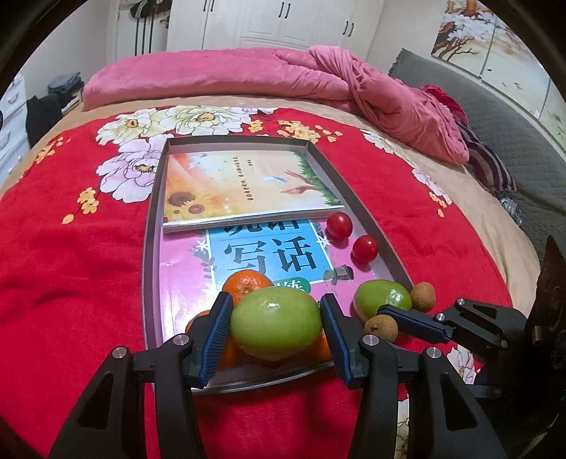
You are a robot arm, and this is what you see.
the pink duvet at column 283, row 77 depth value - 542 millimeters
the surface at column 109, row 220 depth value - 177 millimeters
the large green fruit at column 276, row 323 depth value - 96 millimeters
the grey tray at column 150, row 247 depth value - 159 millimeters
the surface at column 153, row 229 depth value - 172 millimeters
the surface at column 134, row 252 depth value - 171 millimeters
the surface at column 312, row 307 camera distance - 108 millimeters
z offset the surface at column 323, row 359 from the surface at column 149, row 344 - 20 millimeters
